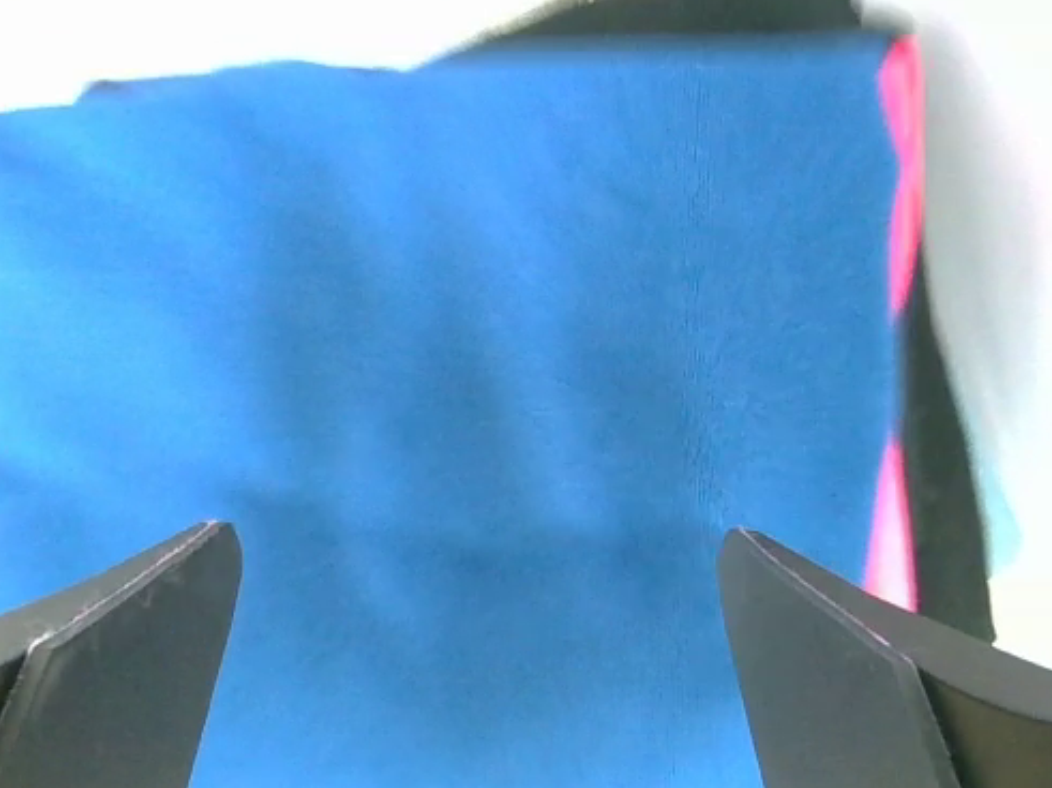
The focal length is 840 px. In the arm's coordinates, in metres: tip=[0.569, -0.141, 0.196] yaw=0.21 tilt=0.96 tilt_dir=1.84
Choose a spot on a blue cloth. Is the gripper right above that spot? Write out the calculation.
Blue cloth: at (491, 328)
Going straight down, the gripper lands at: (494, 538)
Offset right in the picture ≈ 0.000 m
Offset up in the picture ≈ 0.049 m
Picture right, in the arm's axes = (cos(yaw), sin(yaw)) = (cos(0.21), sin(0.21)) = (0.978, 0.208)
Picture up, in the arm's axes = (-sin(yaw), cos(yaw)) = (-0.208, 0.978)
Move = offset right * picture right + offset up * picture up = 0.000 * (0.978, 0.208) + 0.049 * (-0.208, 0.978) = (-0.010, 0.048) m
New position = tip + move = (0.569, -0.141) + (-0.010, 0.048) = (0.559, -0.093) m
Distance to move = sqrt((-0.010)^2 + 0.048^2) = 0.049 m
Lined up (within 0.02 m)? 0.049 >= 0.02, so no
